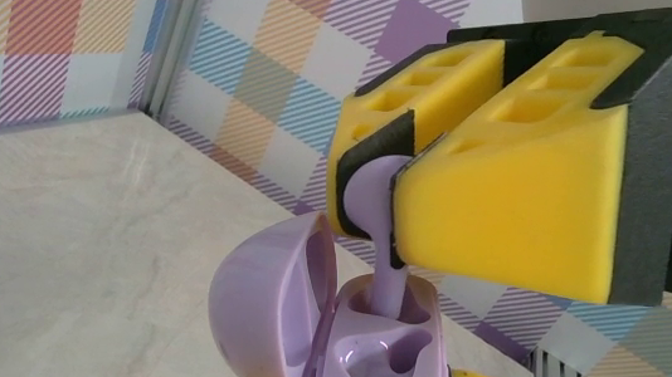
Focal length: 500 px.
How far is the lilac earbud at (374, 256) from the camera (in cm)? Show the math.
Real size ≈ 2.7 cm
Opposite edges: (373, 310), (378, 158)
Apparent size = √((378 − 373)² + (310 − 158)²) = 152 px
Depth = focal length × real size / apparent size = 500 × 2.7 / 152 = 8.9 cm
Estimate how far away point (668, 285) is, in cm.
12.5
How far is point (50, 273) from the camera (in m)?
0.444
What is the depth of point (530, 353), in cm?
76.6
